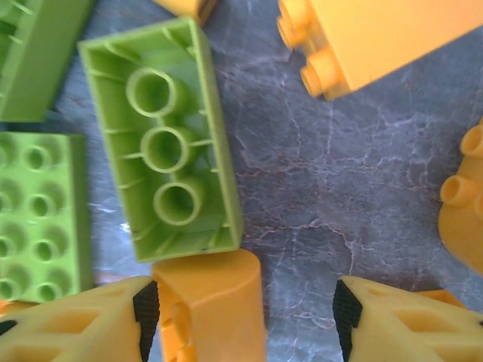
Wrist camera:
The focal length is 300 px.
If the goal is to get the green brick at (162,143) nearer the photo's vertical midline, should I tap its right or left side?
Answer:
left
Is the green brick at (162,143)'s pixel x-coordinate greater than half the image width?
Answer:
no
